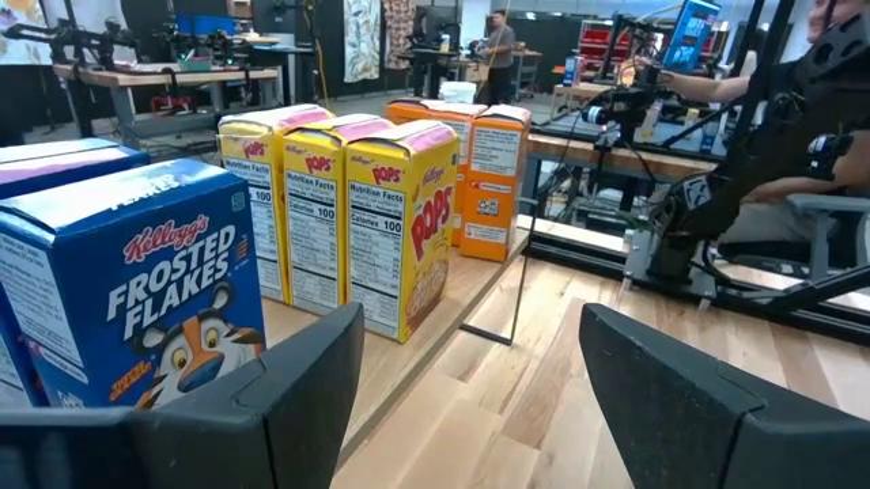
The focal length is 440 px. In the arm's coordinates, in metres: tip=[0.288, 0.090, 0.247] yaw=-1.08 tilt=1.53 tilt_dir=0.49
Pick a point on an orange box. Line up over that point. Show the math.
Orange box: pixel (499, 128)
Going straight down, the gripper lands: below the picture
Error right in the picture ≈ 0.037 m
Error up in the picture ≈ 0.262 m
Picture right, in the arm's axes = (cos(yaw), sin(yaw)) = (cos(-1.08), sin(-1.08)) = (0.471, -0.882)
Picture up, in the arm's axes = (-sin(yaw), cos(yaw)) = (0.882, 0.471)
Move = error right * picture right + error up * picture up = 0.037 * (0.471, -0.882) + 0.262 * (0.882, 0.471) = (0.249, 0.091) m
Target = tip + move = (0.288, 0.090) + (0.249, 0.091) = (0.537, 0.181) m
Length of the move = sqrt(0.249^2 + 0.091^2) = 0.265 m
Lined up before moving (within 0.02 m)? 0.265 >= 0.02, so no
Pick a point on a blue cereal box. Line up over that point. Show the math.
Blue cereal box: pixel (128, 262)
Going straight down, the gripper lands: below the picture
Error right in the picture ≈ -0.111 m
Error up in the picture ≈ 0.034 m
Picture right, in the arm's axes = (cos(yaw), sin(yaw)) = (cos(-1.08), sin(-1.08)) = (0.471, -0.882)
Picture up, in the arm's axes = (-sin(yaw), cos(yaw)) = (0.882, 0.471)
Move = error right * picture right + error up * picture up = -0.111 * (0.471, -0.882) + 0.034 * (0.882, 0.471) = (-0.022, 0.114) m
Target = tip + move = (0.288, 0.090) + (-0.022, 0.114) = (0.266, 0.204) m
Length of the move = sqrt((-0.022)^2 + 0.114^2) = 0.116 m
Lined up before moving (within 0.02 m)? 0.116 >= 0.02, so no
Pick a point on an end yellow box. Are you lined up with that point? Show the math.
End yellow box: pixel (252, 131)
Going straight down, the gripper lands: below the picture
Error right in the picture ≈ -0.124 m
Error up in the picture ≈ 0.176 m
Picture right, in the arm's axes = (cos(yaw), sin(yaw)) = (cos(-1.08), sin(-1.08)) = (0.471, -0.882)
Picture up, in the arm's axes = (-sin(yaw), cos(yaw)) = (0.882, 0.471)
Move = error right * picture right + error up * picture up = -0.124 * (0.471, -0.882) + 0.176 * (0.882, 0.471) = (0.097, 0.192) m
Target = tip + move = (0.288, 0.090) + (0.097, 0.192) = (0.385, 0.282) m
Length of the move = sqrt(0.097^2 + 0.192^2) = 0.215 m
Lined up (within 0.02 m)? 0.215 >= 0.02, so no
